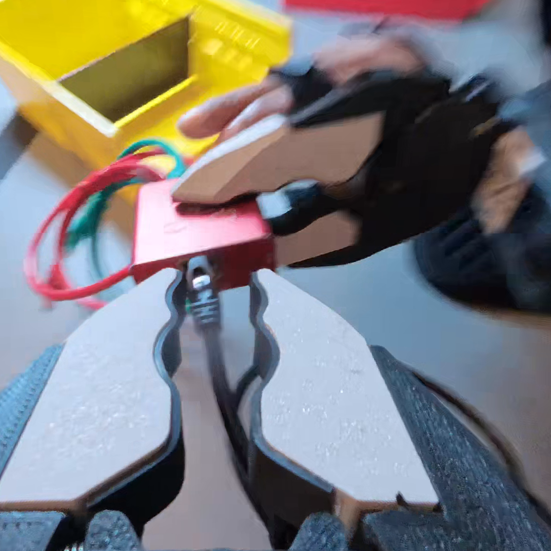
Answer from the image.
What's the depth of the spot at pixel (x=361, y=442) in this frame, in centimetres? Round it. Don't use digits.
seven centimetres

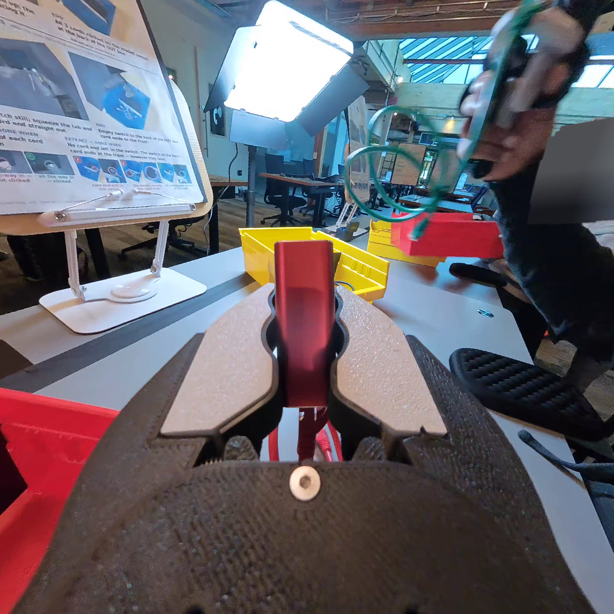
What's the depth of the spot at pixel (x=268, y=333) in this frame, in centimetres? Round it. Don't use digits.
ten centimetres

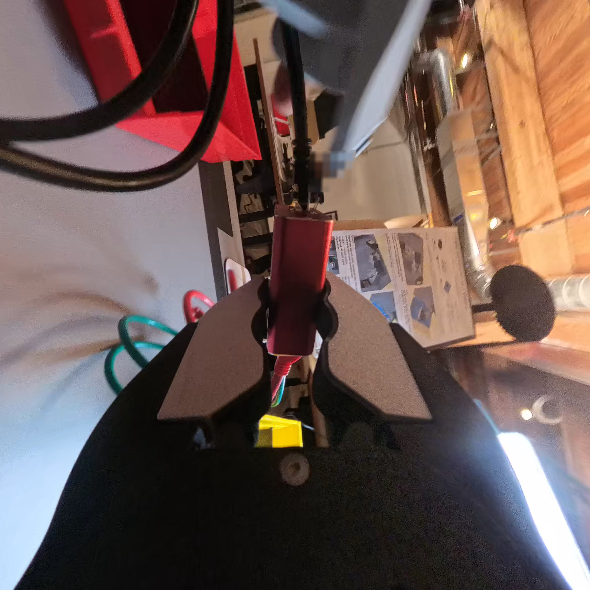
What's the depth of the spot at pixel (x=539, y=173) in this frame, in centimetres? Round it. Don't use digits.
two hundred fifty-nine centimetres

